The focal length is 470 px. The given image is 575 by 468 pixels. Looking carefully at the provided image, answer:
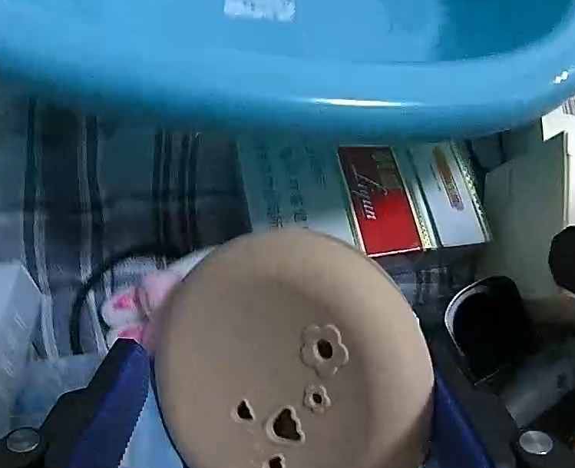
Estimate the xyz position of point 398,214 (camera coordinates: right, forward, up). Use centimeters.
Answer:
(3.9, 16.3, 0.7)

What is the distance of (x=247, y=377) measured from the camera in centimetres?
11.0

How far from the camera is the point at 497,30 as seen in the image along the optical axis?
0.206 metres

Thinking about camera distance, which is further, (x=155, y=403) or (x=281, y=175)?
(x=281, y=175)

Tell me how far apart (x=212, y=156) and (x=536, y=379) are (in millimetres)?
151

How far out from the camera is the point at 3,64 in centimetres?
9.1

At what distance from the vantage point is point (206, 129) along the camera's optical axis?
0.325 ft

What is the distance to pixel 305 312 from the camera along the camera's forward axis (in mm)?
105

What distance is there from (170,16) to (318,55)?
0.078m

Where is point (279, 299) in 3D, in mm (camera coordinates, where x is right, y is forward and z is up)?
(-2, 108, -15)

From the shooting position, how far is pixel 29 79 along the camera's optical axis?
92 mm

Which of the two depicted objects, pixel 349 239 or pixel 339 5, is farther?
pixel 339 5

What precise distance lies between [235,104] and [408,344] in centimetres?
6.4

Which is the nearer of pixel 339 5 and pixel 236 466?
pixel 236 466

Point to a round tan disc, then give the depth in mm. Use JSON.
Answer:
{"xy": [294, 381], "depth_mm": 106}

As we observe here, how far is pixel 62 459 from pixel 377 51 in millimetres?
225

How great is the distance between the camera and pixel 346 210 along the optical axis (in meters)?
0.161

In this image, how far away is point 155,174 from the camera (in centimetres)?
17.6
